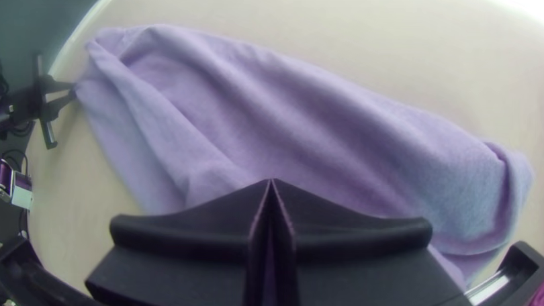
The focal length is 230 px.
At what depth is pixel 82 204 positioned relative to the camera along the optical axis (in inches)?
8.31

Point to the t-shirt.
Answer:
(325, 124)

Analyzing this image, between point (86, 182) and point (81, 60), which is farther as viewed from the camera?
point (81, 60)

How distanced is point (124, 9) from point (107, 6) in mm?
235

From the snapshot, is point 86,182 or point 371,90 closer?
point 371,90

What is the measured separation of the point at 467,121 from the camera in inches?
4.37

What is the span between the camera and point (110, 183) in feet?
0.65

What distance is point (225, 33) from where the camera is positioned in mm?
202

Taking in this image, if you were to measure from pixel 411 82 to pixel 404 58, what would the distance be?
22mm

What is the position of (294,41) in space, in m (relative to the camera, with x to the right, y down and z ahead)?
(0.019, -0.091, 0.173)

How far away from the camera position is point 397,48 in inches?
5.59

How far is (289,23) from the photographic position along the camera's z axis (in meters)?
0.18

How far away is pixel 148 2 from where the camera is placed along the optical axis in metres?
0.32

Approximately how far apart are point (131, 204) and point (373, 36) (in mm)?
248

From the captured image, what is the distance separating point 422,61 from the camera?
0.13m

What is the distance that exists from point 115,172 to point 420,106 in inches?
10.70

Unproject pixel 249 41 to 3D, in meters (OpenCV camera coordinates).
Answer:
(-0.020, -0.097, 0.186)
